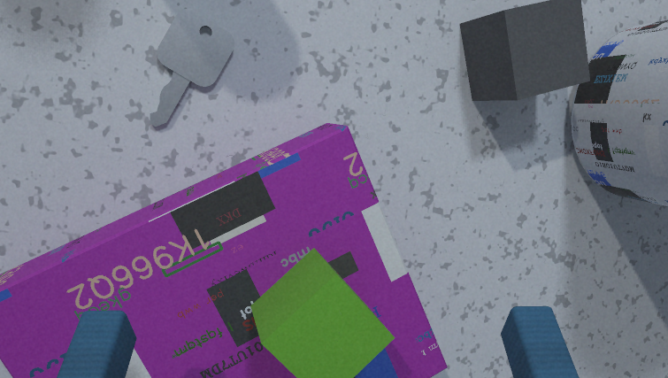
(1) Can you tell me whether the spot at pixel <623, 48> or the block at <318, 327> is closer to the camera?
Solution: The block at <318, 327>
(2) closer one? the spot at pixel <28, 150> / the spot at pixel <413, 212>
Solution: The spot at pixel <28, 150>
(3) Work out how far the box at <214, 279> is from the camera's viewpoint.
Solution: 6.3 in
